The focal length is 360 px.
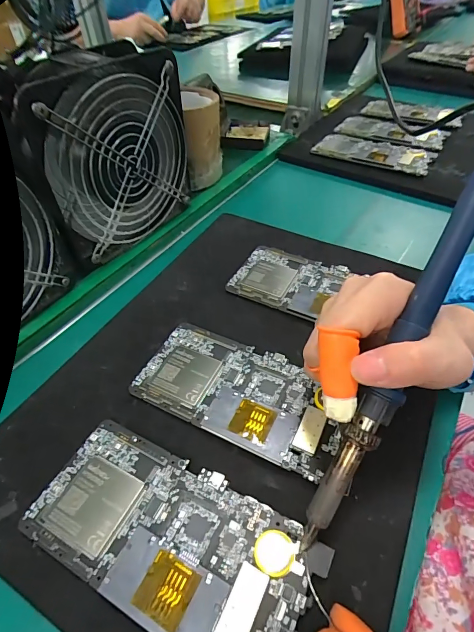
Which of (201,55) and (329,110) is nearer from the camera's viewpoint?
(329,110)

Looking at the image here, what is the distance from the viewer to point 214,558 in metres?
0.181

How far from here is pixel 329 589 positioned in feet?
0.579

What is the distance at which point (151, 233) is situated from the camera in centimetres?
37.2

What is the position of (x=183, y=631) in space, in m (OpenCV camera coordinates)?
(-0.024, 0.142, 0.160)

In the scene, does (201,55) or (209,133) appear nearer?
(209,133)

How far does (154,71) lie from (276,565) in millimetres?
362

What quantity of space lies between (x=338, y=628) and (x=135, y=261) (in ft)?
1.027

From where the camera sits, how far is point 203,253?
1.183 ft

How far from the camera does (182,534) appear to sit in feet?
0.621

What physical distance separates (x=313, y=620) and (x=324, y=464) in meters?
0.073

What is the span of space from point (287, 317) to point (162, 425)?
0.132m

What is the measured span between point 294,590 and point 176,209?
13.78 inches

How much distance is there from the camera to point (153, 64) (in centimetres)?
29.6

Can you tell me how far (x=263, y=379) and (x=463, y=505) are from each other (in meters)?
0.240

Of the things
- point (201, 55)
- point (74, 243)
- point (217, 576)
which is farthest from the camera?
point (201, 55)

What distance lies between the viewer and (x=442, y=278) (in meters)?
0.179

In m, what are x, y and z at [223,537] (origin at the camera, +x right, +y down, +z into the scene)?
(-0.007, 0.117, 0.188)

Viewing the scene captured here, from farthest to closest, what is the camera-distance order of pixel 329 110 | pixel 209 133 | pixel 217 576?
pixel 329 110 → pixel 209 133 → pixel 217 576

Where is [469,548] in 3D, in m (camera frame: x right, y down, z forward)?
(0.191, 0.191, 0.292)

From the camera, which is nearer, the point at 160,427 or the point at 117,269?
the point at 160,427

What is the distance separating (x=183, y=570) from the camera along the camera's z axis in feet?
0.577

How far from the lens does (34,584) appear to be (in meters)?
0.181
